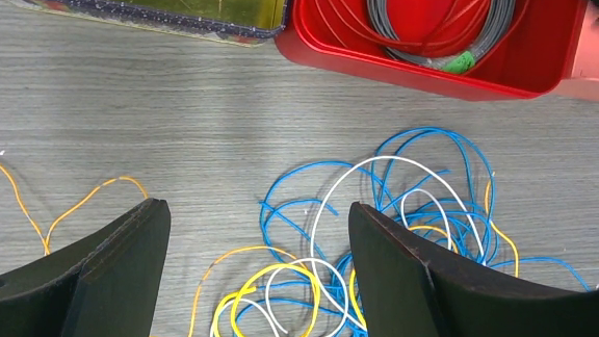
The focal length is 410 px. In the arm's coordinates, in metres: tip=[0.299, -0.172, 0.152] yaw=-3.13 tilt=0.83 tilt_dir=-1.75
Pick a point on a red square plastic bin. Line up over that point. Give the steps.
Red square plastic bin: at (532, 59)
Going straight down, the gripper lands at: (219, 175)
Gap right in the picture ≈ 0.217 m
Gap up in the picture ≈ 0.080 m
Picture right, in the arm's axes = (cos(yaw), sin(yaw)) = (cos(-3.13), sin(-3.13)) = (-1.000, -0.012)
Picture up, in the arm's axes = (-sin(yaw), cos(yaw)) = (0.012, -1.000)
Move = gap right × picture right + gap up × picture up = 0.217 × (-1.000, -0.012) + 0.080 × (0.012, -1.000) = (-0.216, -0.083) m
New position = tip + move = (0.299, -0.172) + (-0.216, -0.083) = (0.083, -0.255) m
Distance to move = √((-0.216)² + (-0.083)²) = 0.231 m
Already lined up (within 0.02 m)? 0.231 ≥ 0.02, so no
